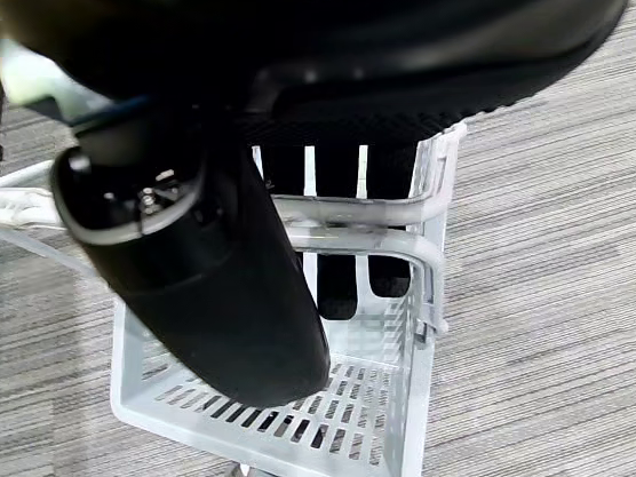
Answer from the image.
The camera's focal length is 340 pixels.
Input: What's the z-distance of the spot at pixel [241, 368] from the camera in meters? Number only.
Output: 0.089
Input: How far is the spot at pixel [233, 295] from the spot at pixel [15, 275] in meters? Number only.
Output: 0.923
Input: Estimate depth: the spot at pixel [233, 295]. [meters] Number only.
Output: 0.071
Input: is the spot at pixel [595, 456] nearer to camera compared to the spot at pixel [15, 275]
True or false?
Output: True.
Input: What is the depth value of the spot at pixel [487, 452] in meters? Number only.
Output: 0.546
